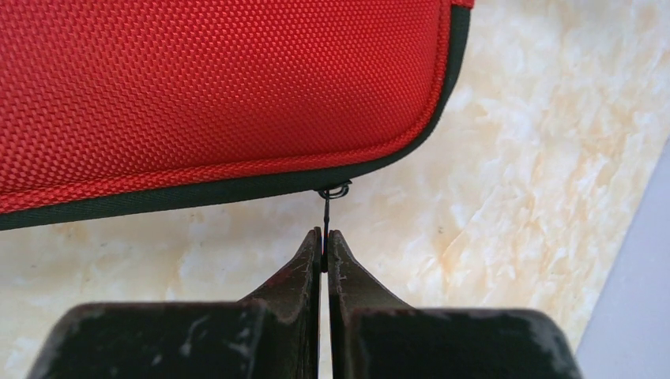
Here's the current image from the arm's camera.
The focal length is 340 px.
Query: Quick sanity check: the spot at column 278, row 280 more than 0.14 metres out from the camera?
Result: Nope.
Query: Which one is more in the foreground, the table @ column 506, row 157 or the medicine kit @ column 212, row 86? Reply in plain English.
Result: Should be the medicine kit.
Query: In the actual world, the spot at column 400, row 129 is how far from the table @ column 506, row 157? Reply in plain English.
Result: Best guess: 0.190 metres.
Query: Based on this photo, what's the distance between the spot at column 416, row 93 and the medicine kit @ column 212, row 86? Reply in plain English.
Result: I'd say 0.067 metres.
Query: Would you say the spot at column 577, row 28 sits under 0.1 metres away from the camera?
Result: Nope.
